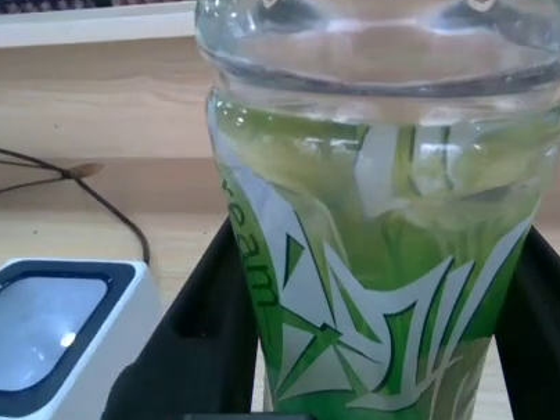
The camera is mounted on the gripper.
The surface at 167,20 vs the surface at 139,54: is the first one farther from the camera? No.
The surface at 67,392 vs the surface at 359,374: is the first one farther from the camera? Yes.
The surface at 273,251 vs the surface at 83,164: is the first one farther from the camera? No.
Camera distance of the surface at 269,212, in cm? 8 centimeters.
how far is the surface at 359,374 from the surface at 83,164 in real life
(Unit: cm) 59 centimeters.
